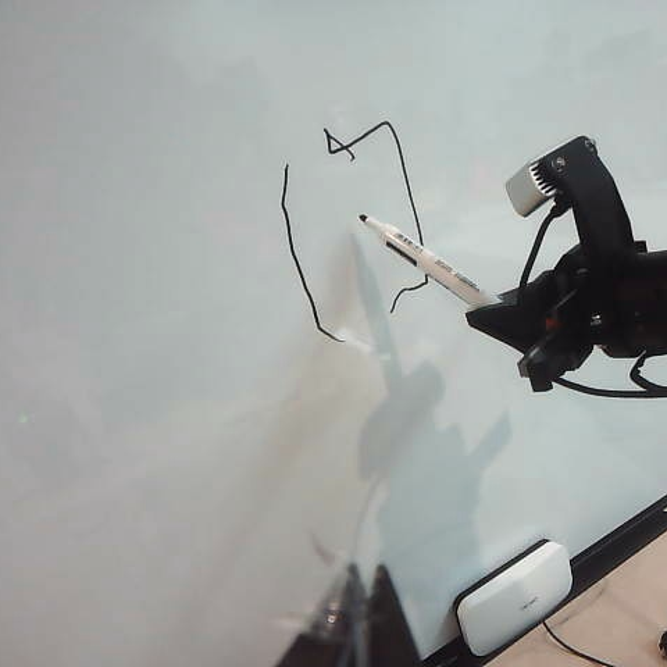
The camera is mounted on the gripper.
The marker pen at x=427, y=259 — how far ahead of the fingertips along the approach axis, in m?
About 0.35 m.
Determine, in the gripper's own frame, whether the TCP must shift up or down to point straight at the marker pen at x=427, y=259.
Down.
